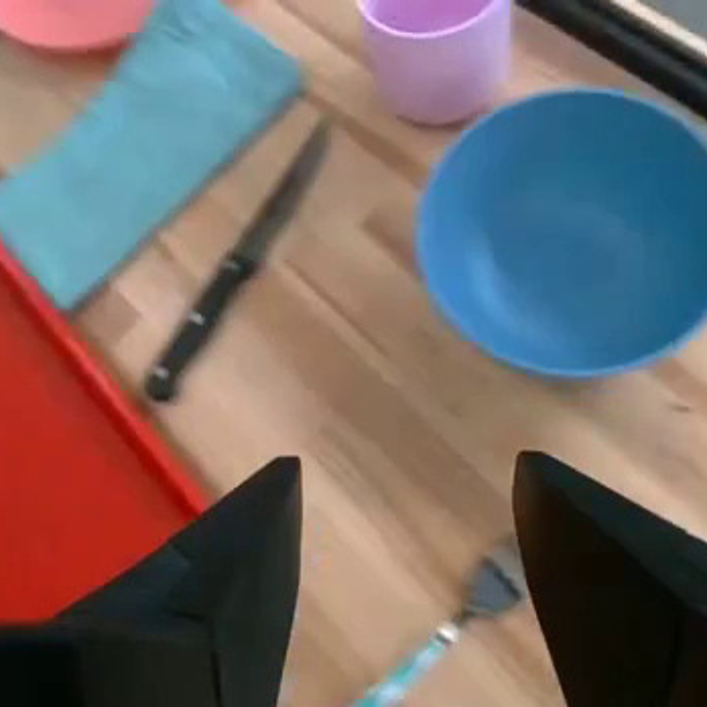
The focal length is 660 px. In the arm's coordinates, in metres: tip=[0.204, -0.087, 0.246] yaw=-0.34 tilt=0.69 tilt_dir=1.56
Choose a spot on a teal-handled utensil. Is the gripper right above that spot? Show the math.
Teal-handled utensil: at (496, 592)
Spot straight below the gripper: (487, 538)
Offset right in the picture ≈ 0.003 m
Offset up in the picture ≈ -0.027 m
Picture right, in the arm's axes = (cos(yaw), sin(yaw)) = (cos(-0.34), sin(-0.34)) = (0.943, -0.333)
Picture up, in the arm's axes = (-sin(yaw), cos(yaw)) = (0.333, 0.943)
Move = offset right · picture right + offset up · picture up = 0.003 · (0.943, -0.333) + (-0.027) · (0.333, 0.943) = (-0.006, -0.026) m
Target = tip + move = (0.204, -0.087) + (-0.006, -0.026) = (0.198, -0.113) m
Distance to move = √((-0.006)² + (-0.026)²) = 0.027 m
Lined up (within 0.02 m)? 0.027 ≥ 0.02, so no
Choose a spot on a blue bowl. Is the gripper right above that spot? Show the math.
Blue bowl: at (582, 224)
Spot straight below the gripper: (487, 538)
Offset right in the picture ≈ 0.063 m
Offset up in the picture ≈ 0.171 m
Picture right, in the arm's axes = (cos(yaw), sin(yaw)) = (cos(-0.34), sin(-0.34)) = (0.943, -0.333)
Picture up, in the arm's axes = (-sin(yaw), cos(yaw)) = (0.333, 0.943)
Move = offset right · picture right + offset up · picture up = 0.063 · (0.943, -0.333) + 0.171 · (0.333, 0.943) = (0.116, 0.140) m
Target = tip + move = (0.204, -0.087) + (0.116, 0.140) = (0.320, 0.053) m
Distance to move = √(0.116² + 0.140²) = 0.182 m
Lined up (within 0.02 m)? 0.182 ≥ 0.02, so no
